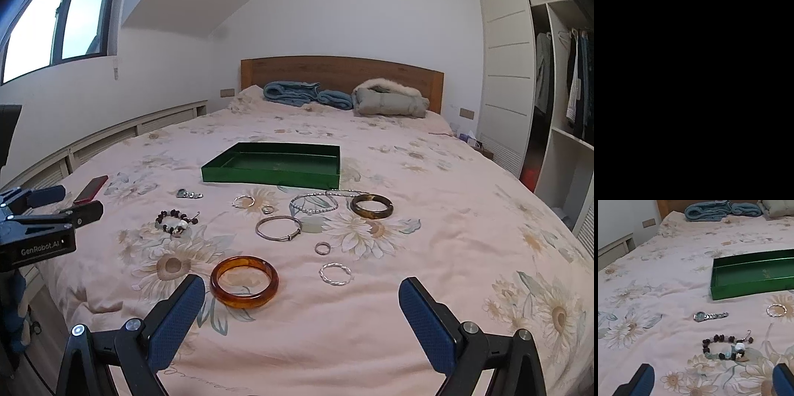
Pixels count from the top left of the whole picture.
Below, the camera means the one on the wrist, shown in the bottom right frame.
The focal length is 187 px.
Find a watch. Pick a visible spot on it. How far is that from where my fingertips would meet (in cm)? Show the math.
Where the fingertips would meet: pixel (714, 363), depth ≈ 13.1 cm
Watch: pixel (710, 316), depth ≈ 39.2 cm
Ahead = object depth − fingertip depth = 39.2 − 13.1 = 26.1 cm
Right of the fingertips ≈ -0.8 cm
Down from the fingertips ≈ -3.2 cm
Distance = √(ahead² + right² + down²) = √(26.1² + (-0.8)² + (-3.2)²) = 26.3 cm
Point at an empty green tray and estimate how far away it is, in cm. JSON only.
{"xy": [768, 289], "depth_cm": 41.4}
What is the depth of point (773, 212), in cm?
128.4
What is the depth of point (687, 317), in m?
0.405
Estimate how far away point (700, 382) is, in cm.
26.1
